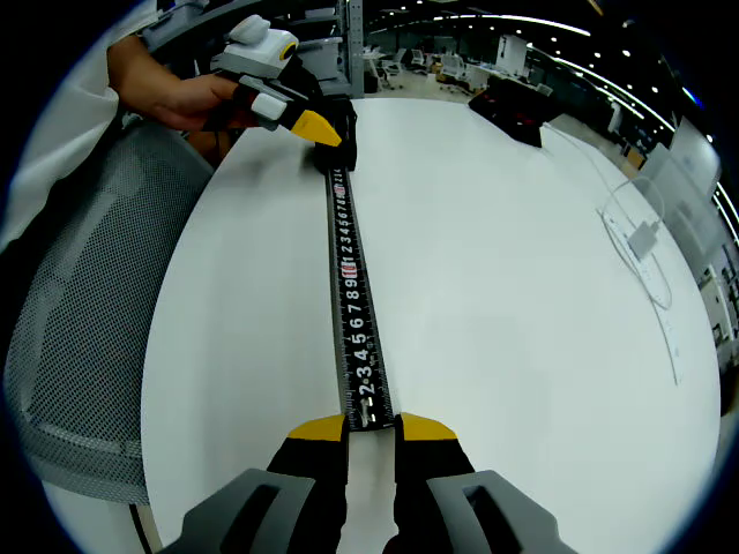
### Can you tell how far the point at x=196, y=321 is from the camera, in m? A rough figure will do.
0.15 metres

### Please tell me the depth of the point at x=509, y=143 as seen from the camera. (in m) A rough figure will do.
0.33 metres

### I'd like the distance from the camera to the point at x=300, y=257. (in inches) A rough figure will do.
7 inches

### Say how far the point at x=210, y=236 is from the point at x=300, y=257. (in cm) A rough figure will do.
11 centimetres

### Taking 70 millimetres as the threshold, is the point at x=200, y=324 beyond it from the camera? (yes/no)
Yes

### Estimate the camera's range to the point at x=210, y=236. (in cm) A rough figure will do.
20 centimetres

